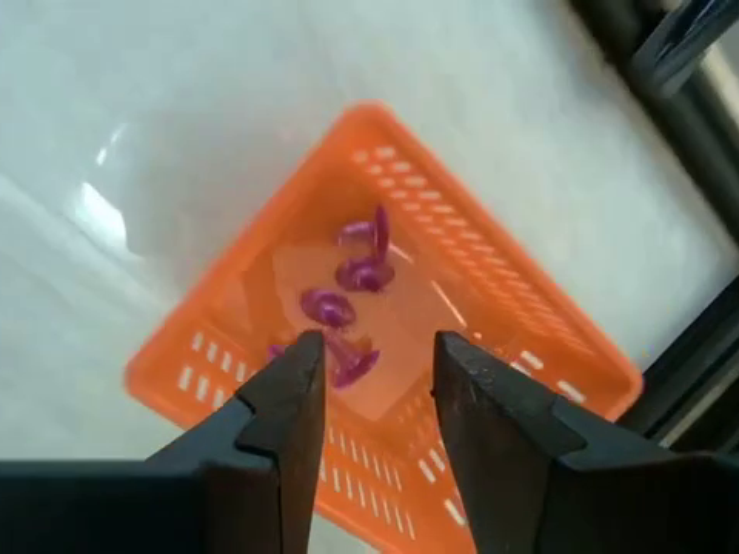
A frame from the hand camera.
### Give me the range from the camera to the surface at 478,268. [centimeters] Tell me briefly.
Measured from the camera, the surface at 478,268 is 20.6 centimeters away.

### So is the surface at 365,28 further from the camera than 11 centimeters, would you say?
yes

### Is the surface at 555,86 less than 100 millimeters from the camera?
no

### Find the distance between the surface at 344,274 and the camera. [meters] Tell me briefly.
Along the camera's viewing axis, the surface at 344,274 is 0.208 meters out.

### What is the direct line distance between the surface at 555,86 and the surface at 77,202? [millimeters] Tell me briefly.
The distance from the surface at 555,86 to the surface at 77,202 is 196 millimeters.

